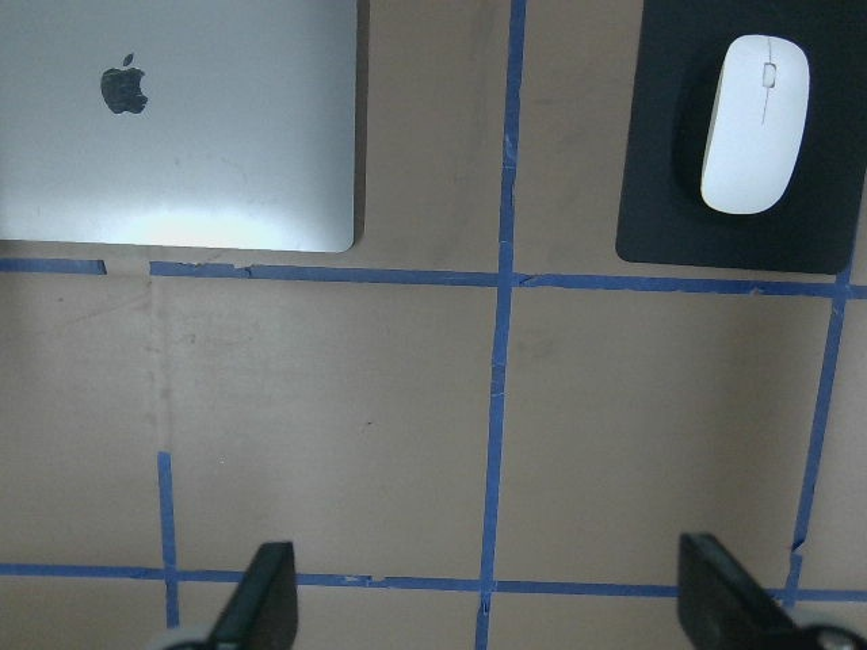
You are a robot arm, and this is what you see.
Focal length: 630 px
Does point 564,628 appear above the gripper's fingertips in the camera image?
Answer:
No.
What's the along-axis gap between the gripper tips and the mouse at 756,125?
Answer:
253mm.
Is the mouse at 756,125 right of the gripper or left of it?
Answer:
Right.
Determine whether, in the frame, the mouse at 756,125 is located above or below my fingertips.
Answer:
Above.
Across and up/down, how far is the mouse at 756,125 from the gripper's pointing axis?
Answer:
Right by 191mm / up by 163mm.
